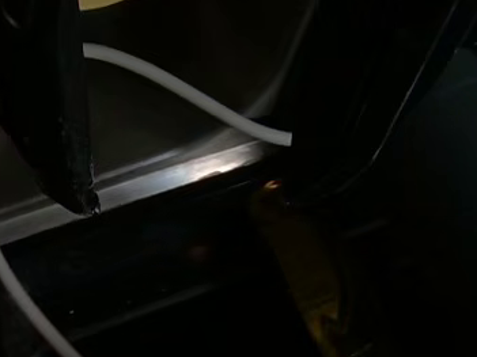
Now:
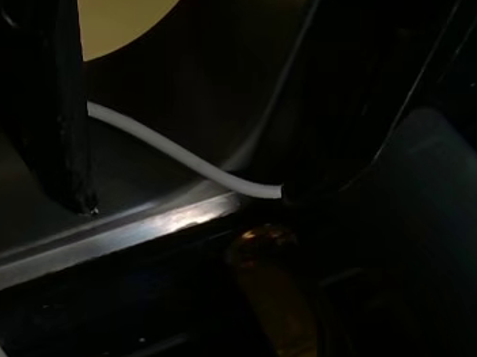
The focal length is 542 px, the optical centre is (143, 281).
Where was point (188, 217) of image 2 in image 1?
[210, 167]
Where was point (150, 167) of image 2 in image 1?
[173, 115]
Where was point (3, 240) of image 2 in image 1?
[28, 188]
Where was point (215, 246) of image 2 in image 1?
[238, 196]
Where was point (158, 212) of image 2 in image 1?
[181, 161]
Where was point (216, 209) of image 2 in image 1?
[239, 159]
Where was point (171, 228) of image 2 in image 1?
[194, 178]
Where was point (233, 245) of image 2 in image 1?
[256, 195]
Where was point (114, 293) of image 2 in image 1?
[137, 243]
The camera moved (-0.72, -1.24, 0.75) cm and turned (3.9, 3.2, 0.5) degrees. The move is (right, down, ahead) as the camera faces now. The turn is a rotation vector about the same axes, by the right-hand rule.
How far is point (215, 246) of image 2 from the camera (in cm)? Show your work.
Match in image 1: (238, 196)
Lens distortion: small
Corrected for the turn = (238, 196) rotated by (-3.9, -3.2, -0.5) degrees = (206, 233)
Parallax in y = 233 - 246 = -13 px
Pixels from centre = 233 - 281 = -48 px
Depth = (focal length * move down - pixels from centre * move ahead) / parallax = (542 * (-1.24) - (-48) * 0.75) / (-13) = (-672.08 - (-36)) / (-13) = -636.08 / (-13) = 48.9 cm
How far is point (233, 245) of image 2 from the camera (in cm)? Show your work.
Match in image 1: (256, 195)
Lens distortion: small
Corrected for the turn = (256, 195) rotated by (-3.9, -3.2, -0.5) degrees = (223, 232)
Parallax in y = 232 - 245 = -13 px
Pixels from centre = 232 - 281 = -49 px
Depth = (focal length * move down - pixels from centre * move ahead) / parallax = (542 * (-1.24) - (-49) * 0.75) / (-13) = (-672.08 - (-36.75)) / (-13) = -635.33 / (-13) = 48.9 cm
